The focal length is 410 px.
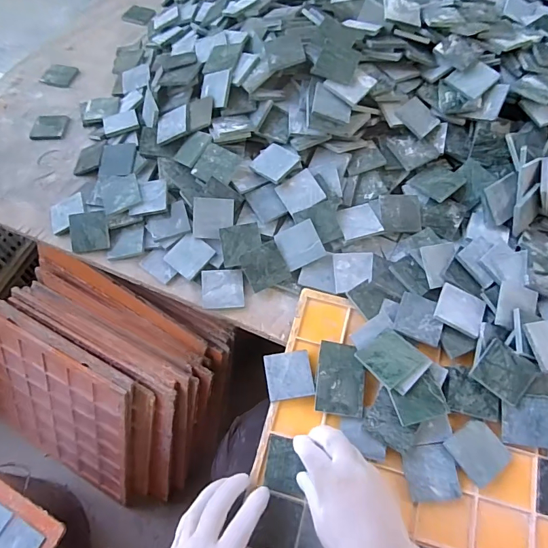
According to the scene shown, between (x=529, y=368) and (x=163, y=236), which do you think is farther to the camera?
(x=163, y=236)

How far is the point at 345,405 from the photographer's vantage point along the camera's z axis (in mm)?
416

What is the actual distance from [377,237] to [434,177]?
10.7 centimetres

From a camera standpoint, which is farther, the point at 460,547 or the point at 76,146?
the point at 76,146

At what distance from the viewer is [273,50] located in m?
0.535

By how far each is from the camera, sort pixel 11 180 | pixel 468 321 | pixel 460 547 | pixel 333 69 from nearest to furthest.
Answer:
pixel 460 547 < pixel 468 321 < pixel 333 69 < pixel 11 180

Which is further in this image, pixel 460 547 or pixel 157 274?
pixel 157 274

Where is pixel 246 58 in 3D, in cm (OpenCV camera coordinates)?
(-3.6, -28.6, 54.9)

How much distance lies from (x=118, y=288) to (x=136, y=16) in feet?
1.766

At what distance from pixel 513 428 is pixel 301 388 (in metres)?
0.210

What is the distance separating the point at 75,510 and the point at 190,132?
70.0 cm

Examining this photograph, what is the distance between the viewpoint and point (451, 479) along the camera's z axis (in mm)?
386

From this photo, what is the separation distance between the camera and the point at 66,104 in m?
0.655

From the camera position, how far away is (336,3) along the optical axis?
0.568 meters

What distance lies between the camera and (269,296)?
496 mm

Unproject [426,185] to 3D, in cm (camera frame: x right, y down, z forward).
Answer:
(19.3, -11.1, 51.8)

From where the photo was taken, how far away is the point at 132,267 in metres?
0.519

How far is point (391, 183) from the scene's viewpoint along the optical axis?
1.758 ft

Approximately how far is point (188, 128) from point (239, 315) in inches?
10.38

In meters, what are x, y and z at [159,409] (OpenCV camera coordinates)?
(-0.180, 0.215, 0.638)

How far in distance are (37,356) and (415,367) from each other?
599 millimetres

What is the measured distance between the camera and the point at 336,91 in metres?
0.507

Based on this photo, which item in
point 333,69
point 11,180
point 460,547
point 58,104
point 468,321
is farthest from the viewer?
point 58,104
